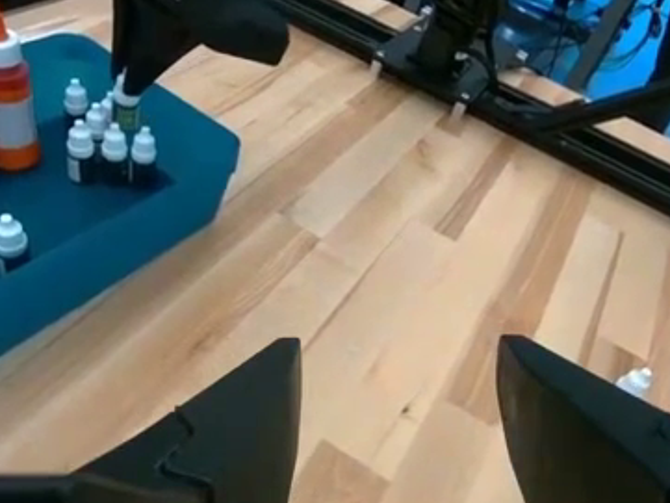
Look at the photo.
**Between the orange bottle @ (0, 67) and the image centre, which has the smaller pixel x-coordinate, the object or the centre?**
The object.

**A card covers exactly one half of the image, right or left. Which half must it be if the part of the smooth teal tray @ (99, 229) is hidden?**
Left.

